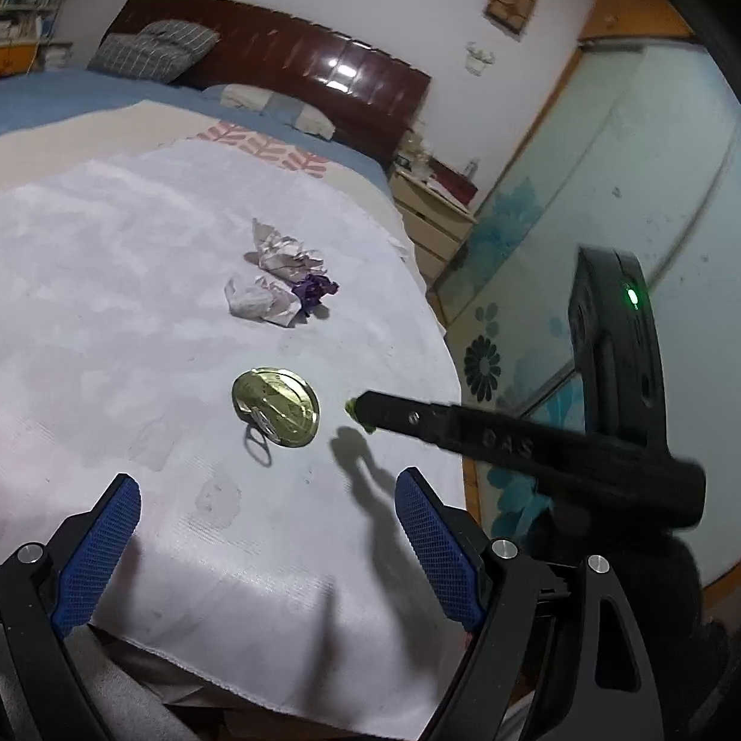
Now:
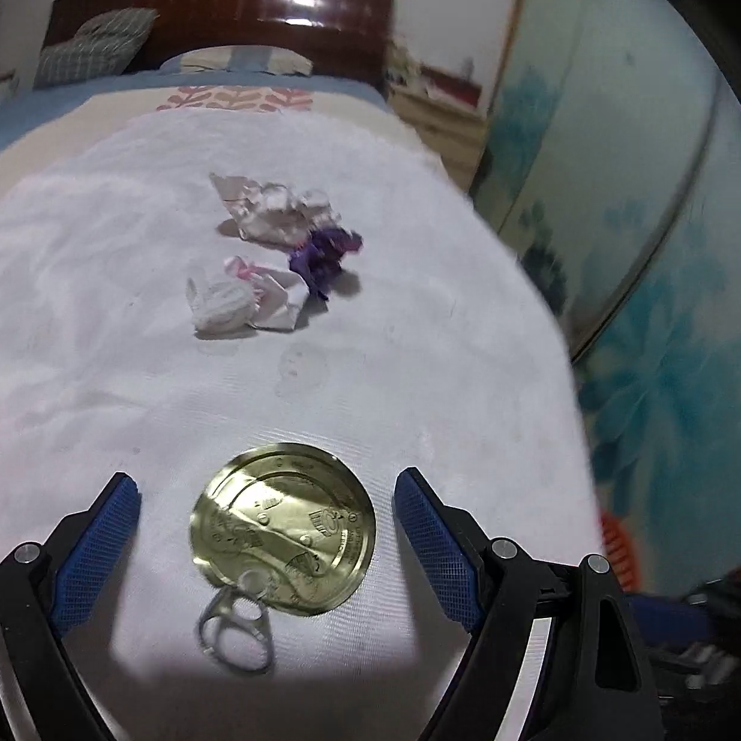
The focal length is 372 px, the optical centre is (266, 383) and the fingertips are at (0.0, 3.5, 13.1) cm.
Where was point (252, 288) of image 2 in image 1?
[272, 296]
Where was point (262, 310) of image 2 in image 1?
[271, 311]
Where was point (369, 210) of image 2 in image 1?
[345, 271]
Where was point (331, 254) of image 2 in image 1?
[317, 291]
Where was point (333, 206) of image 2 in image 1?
[324, 262]
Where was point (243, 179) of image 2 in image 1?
[272, 229]
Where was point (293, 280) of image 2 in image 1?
[294, 299]
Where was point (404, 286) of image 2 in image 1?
[355, 322]
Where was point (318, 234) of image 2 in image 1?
[313, 277]
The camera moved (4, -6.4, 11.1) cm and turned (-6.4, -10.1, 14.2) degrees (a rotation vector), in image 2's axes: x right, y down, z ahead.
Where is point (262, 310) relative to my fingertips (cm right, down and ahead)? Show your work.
In image 1: (271, 311)
Lens distortion: small
With the camera's turn undone = (271, 311) rotated by (6.4, 10.1, -14.2) degrees = (314, 258)
Disparity in x = 314 − 262 = 52 px
Pixels from centre = 314 − 266 = 48 px
Depth = (focal length × move right − pixels from centre × move ahead) / disparity = (372 × 4 − 48 × 11.1) / 52 = (1488 − 532.8) / 52 = 955.2 / 52 = 18.4 cm
Right of the camera = (x − centre x) × depth / focal length = (262 − 266) × 18.4 / 372 = -0.2 cm
Down from the camera = (y − centre y) × depth / focal length = (310 − 383) × 18.4 / 372 = -3.6 cm
From the fingertips = (right, down, depth) − fingertips = (-0.2, -3.6, 18.4) − (0.0, 3.5, 13.1) = (-0.2, -7.1, 5.3) cm
Would the fingertips close on that exact spot? no
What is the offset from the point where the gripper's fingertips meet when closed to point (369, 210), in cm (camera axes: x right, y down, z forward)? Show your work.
In image 1: (345, 271)
Lens distortion: too large to triangulate
Estimated depth ≈ 29.0 cm
Right of the camera ≈ 9.0 cm
Down from the camera ≈ -15.1 cm
From the fingertips = (right, down, depth) − fingertips = (9.0, -15.1, 29.0) − (0.0, 3.5, 13.1) = (9.0, -18.6, 15.9) cm
Would the fingertips close on that exact spot? no
